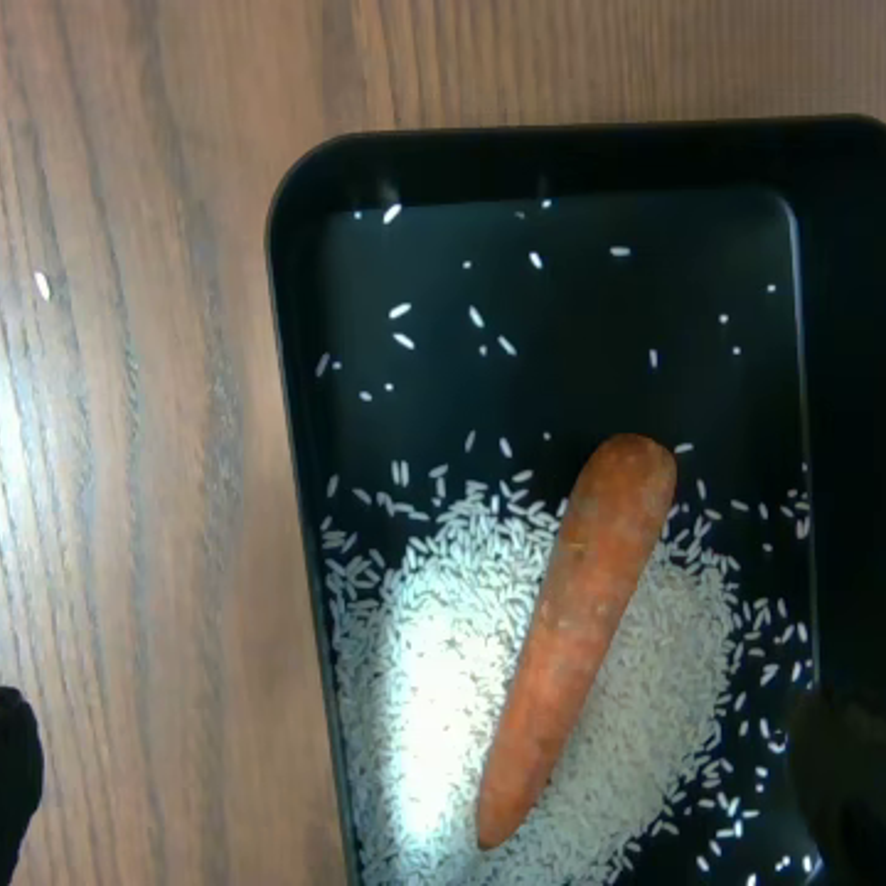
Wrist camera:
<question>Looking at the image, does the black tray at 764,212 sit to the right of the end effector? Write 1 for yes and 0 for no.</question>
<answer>1</answer>
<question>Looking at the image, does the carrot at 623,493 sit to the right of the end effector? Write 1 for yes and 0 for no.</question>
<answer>1</answer>
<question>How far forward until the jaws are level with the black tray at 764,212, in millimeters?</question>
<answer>192mm</answer>
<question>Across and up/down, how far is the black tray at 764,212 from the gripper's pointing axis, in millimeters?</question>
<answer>116mm right, 26mm up</answer>
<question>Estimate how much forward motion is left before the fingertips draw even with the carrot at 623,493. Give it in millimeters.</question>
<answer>123mm</answer>
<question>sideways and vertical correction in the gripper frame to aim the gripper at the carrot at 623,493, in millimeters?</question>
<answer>61mm right, 38mm down</answer>
